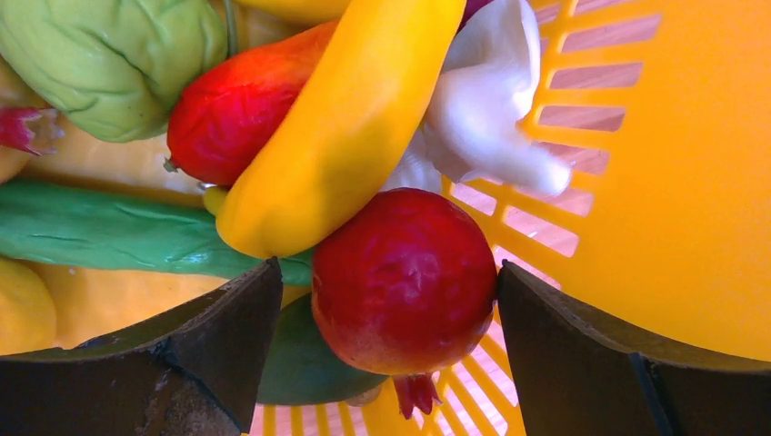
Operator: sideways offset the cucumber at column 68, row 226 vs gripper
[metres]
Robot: Laterally, the cucumber at column 68, row 226 lies away from the gripper tips by 0.134 meters to the left.
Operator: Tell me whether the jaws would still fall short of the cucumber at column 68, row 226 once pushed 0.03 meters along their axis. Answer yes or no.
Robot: no
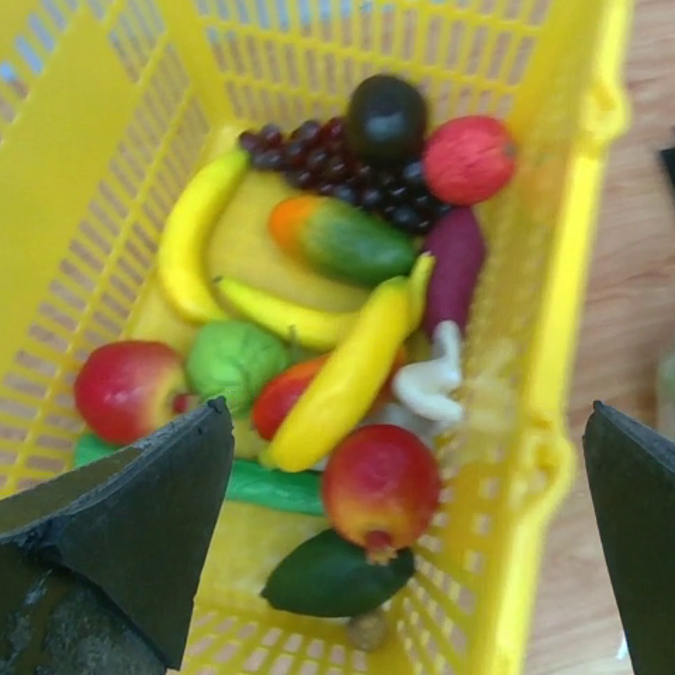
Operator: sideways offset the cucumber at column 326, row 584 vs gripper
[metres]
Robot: Laterally, the cucumber at column 326, row 584 lies away from the gripper tips by 0.053 meters to the left.
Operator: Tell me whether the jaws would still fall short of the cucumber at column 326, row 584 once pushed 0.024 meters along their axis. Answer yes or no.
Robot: yes
